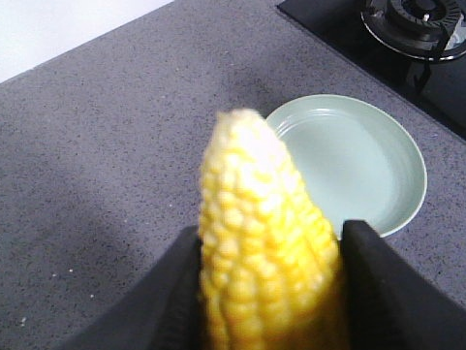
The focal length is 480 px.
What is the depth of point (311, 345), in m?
0.100
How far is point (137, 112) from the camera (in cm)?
58.3
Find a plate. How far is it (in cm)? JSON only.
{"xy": [358, 162], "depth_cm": 56.8}
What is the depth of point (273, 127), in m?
0.574
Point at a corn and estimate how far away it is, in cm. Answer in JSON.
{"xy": [273, 291], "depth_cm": 9.6}
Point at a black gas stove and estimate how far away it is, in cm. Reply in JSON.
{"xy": [434, 10], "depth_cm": 72.4}
